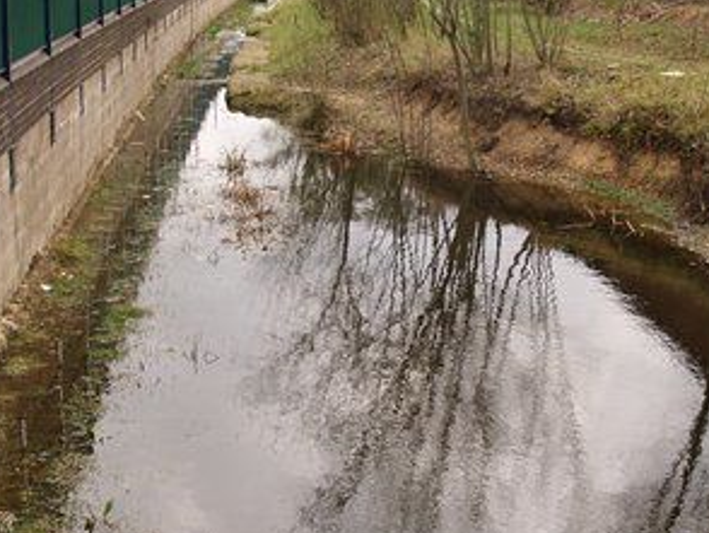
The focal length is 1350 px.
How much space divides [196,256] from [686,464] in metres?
7.16

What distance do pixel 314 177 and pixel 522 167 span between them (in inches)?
133

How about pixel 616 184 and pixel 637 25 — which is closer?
pixel 616 184

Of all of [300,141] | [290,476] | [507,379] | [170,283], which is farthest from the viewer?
[300,141]

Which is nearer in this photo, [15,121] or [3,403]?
[3,403]

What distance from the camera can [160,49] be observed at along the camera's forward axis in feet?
104

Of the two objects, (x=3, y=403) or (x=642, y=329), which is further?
(x=642, y=329)

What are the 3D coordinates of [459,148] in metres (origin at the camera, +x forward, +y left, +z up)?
(23.30, -1.82, 2.04)

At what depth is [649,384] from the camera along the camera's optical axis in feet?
36.9

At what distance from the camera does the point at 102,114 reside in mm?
19834

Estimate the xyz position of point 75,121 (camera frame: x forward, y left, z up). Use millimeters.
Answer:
(16619, 3353, 1748)

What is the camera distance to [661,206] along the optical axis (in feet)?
59.6

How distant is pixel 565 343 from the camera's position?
1236cm

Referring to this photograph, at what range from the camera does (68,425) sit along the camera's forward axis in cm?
940

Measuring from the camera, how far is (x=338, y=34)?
1295 inches

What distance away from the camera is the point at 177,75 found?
113 ft

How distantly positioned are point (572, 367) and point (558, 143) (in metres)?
10.4

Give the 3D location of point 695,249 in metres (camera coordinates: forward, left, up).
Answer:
(16.10, -4.12, 0.20)

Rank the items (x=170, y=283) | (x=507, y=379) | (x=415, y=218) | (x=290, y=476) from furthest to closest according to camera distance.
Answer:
(x=415, y=218) > (x=170, y=283) > (x=507, y=379) > (x=290, y=476)

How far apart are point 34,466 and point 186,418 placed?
1.46 meters

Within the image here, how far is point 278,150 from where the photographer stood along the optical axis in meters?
23.8

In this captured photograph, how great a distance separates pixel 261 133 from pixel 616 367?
49.4ft

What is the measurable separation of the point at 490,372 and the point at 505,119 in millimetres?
12202
